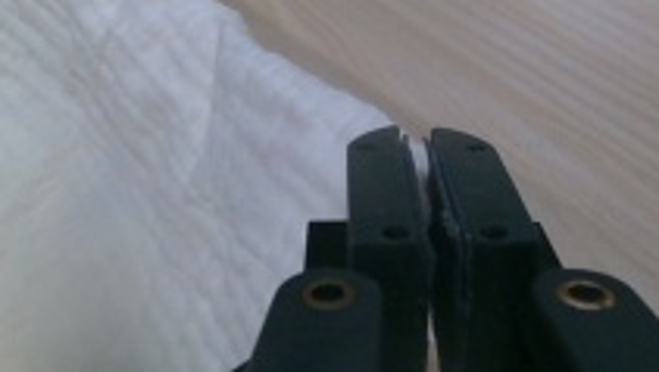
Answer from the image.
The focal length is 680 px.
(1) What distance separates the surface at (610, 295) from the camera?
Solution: 69 millimeters
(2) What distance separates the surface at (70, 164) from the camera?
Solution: 220 millimeters
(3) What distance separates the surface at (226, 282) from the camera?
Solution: 177 millimeters
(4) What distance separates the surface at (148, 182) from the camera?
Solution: 200 millimeters
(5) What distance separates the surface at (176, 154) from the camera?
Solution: 197 millimeters
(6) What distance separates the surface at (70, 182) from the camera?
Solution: 215 millimeters
